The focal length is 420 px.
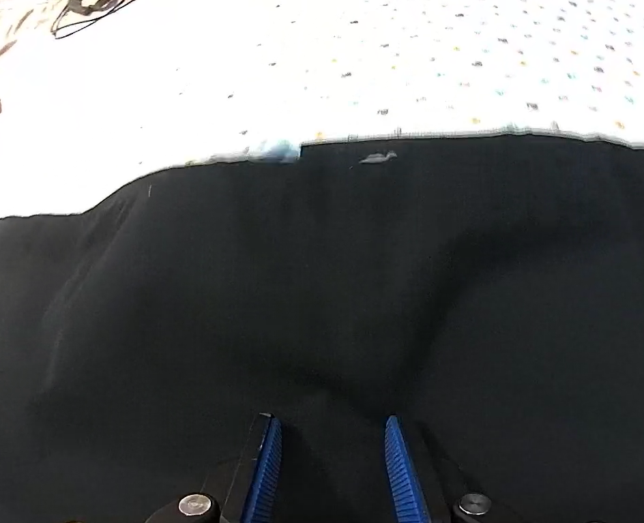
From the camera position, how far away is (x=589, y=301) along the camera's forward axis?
0.383 ft

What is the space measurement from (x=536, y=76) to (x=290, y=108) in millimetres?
161

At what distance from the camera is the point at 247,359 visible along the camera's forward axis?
0.131 meters

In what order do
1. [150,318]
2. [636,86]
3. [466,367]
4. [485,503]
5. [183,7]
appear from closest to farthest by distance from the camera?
1. [485,503]
2. [466,367]
3. [150,318]
4. [636,86]
5. [183,7]

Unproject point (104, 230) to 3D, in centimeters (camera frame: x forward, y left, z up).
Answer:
(18.3, 10.4, 1.8)

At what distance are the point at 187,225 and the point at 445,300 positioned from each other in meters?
0.099

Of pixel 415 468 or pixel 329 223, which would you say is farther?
pixel 329 223

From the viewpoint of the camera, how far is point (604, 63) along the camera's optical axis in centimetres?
22.6

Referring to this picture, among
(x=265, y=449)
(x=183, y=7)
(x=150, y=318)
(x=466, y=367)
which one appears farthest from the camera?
(x=183, y=7)

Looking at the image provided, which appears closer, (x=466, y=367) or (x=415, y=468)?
(x=415, y=468)

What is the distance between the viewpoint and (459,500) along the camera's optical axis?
72 millimetres

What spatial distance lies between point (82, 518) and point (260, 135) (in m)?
0.223

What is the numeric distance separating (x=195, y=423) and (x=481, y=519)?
9.3 centimetres

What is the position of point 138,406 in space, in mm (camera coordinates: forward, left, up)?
(130, 64, -48)

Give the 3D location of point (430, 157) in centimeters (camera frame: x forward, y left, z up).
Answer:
(15.7, -4.1, 4.1)

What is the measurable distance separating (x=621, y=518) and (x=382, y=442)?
0.080 meters

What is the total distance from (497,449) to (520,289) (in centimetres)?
5.1

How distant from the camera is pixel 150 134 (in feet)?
0.985

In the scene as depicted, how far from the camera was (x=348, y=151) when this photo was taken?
169 millimetres

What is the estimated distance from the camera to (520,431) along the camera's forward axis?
0.344 ft

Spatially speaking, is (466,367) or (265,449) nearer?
(265,449)

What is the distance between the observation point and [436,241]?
135 mm

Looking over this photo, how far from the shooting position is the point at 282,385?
0.413 ft
